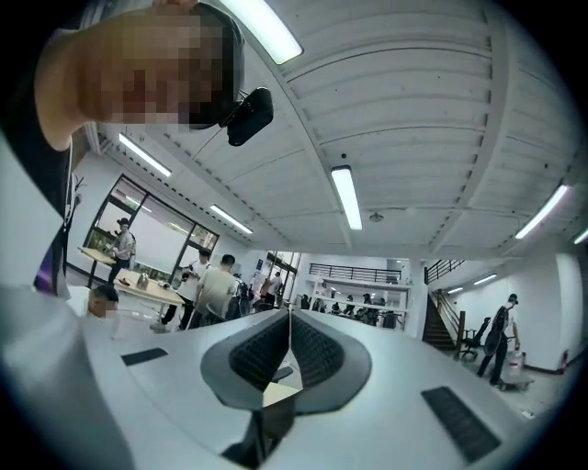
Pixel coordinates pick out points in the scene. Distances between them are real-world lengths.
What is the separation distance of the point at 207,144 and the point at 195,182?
1.32 m

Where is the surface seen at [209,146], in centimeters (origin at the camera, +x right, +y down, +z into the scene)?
(-122.8, -142.2, 170.3)

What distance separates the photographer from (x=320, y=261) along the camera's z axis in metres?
7.37

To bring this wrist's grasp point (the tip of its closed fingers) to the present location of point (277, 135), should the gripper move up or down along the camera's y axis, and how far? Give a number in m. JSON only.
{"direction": "up", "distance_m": 1.301}

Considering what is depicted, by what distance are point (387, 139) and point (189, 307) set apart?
374.1cm

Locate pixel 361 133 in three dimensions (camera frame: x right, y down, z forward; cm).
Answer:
(74.8, -112.2, 116.3)

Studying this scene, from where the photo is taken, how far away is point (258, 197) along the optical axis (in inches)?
106.34

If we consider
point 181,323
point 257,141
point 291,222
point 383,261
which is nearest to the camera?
point 257,141

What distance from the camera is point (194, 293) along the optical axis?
2.12 metres

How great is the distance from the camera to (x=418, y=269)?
2275mm

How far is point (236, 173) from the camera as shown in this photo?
2.17 meters

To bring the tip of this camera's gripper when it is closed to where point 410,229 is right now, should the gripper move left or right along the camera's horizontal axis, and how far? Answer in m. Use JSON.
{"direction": "right", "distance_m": 2.377}

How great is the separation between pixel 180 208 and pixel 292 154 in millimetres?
4130

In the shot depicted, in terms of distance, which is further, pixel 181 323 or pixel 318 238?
pixel 318 238

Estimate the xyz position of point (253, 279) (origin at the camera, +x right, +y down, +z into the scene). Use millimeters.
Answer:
(-1593, 1690, 5764)

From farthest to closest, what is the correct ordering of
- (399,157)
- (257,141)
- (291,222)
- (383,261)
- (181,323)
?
(383,261), (291,222), (181,323), (257,141), (399,157)

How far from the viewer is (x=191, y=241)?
4109mm

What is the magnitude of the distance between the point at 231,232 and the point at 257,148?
3851 millimetres

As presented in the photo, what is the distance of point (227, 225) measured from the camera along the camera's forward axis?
4.68 metres

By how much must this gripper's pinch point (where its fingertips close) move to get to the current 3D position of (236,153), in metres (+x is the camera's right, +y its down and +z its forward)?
(-0.780, -1.324, 1.677)

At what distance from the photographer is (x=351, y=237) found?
3.20m

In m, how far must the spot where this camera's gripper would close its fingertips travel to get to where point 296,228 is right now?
3.43

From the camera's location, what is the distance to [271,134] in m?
1.43

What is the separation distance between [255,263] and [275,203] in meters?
3.87

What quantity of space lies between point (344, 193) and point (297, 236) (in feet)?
8.20

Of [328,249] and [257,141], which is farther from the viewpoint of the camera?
[328,249]

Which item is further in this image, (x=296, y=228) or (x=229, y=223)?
(x=229, y=223)
